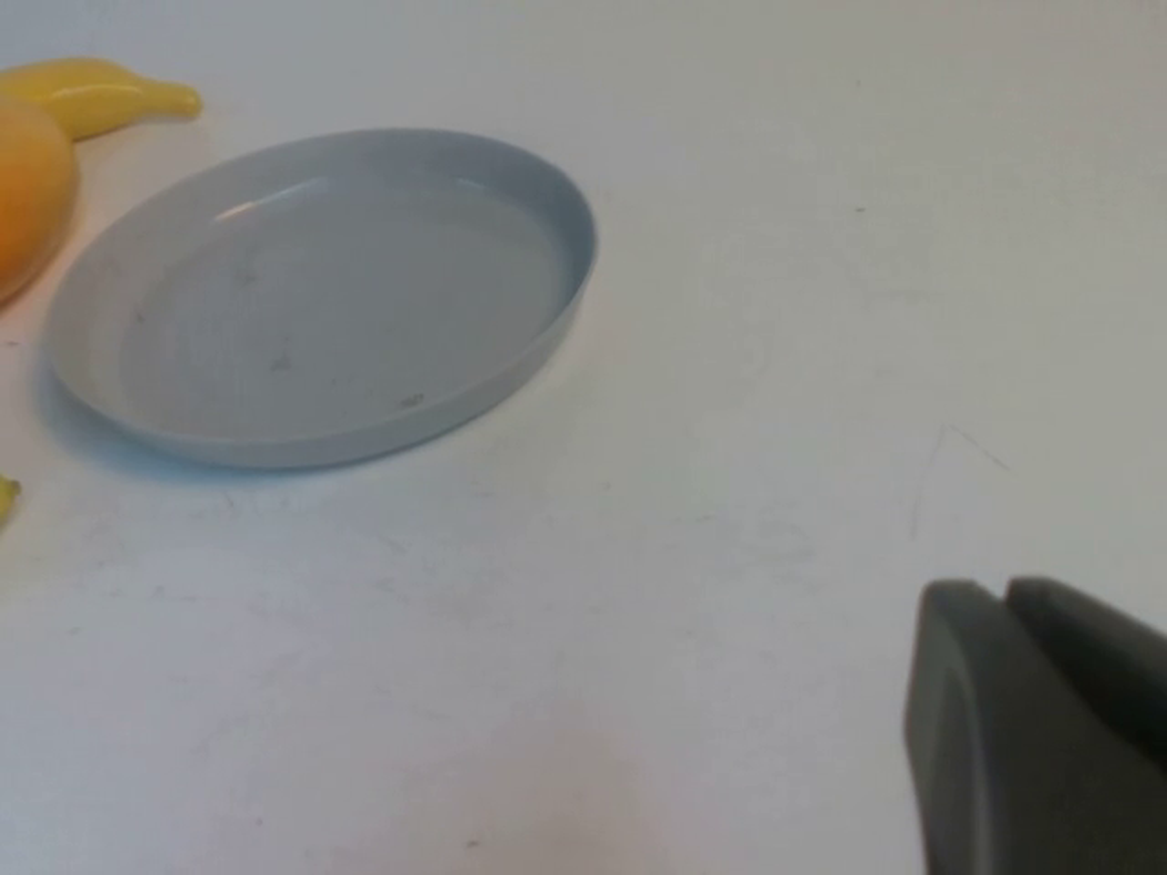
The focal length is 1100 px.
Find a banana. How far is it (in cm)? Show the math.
Position in the image: (92, 95)
Opposite edges: (101, 59), (101, 132)
Size in the image = 132 - 59 = 73 px
Real size ~ 3.5 cm
Distance = focal length * real size / size in the image = 1100 * 3.5 / 73 = 52.7 cm
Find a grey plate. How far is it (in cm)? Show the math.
Position in the image: (325, 299)
Opposite edges: (51, 364), (593, 239)
Size in the image = sqrt((593 - 51)**2 + (364 - 239)**2) = 556 px
Real size ~ 18.3 cm
Distance = focal length * real size / size in the image = 1100 * 18.3 / 556 = 36.2 cm
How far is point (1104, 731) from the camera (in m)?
0.084
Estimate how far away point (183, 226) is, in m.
0.424
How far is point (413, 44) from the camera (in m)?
0.559
